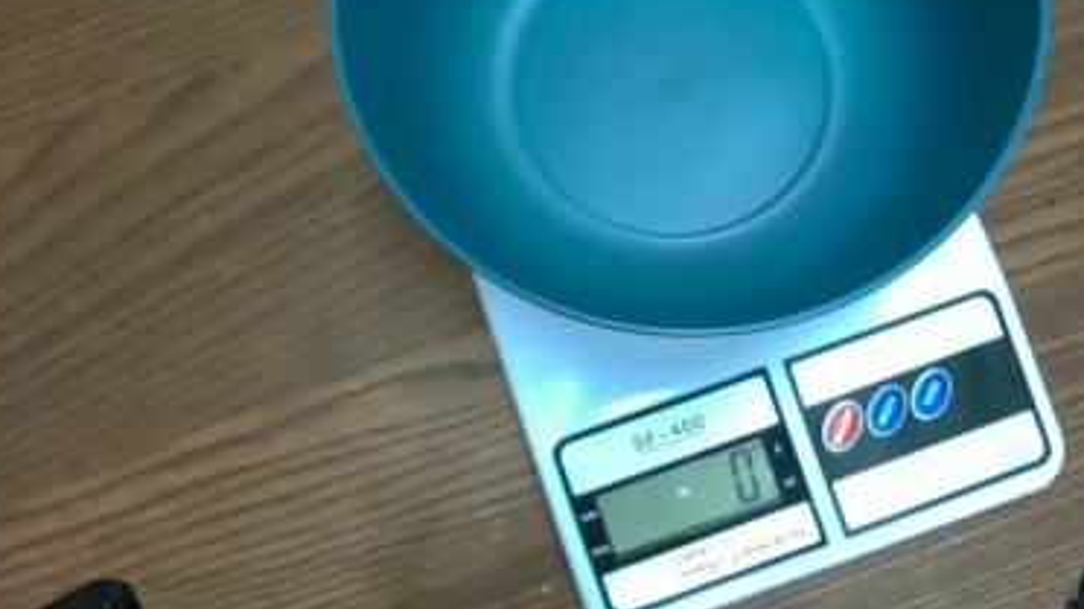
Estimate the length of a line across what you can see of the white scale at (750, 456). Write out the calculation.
Real size: about 15.3 cm
Opposite edges: (536, 466), (1014, 307)
Apparent size = sqrt((1014 - 536)^2 + (466 - 307)^2) = 504 px
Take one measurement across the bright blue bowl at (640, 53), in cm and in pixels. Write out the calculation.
Real size: about 16.3 cm
Opposite edges: (336, 53), (1044, 53)
Apparent size = 1044 - 336 = 708 px
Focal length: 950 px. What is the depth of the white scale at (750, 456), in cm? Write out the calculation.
Depth = focal length * real size / apparent size = 950 * 15.3 / 504 = 28.8 cm
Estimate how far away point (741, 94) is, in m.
0.28
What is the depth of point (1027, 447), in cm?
28.6
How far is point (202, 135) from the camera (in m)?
0.32
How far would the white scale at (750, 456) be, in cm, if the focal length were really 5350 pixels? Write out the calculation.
Depth = focal length * real size / apparent size = 5350 * 15.3 / 504 = 162.4 cm
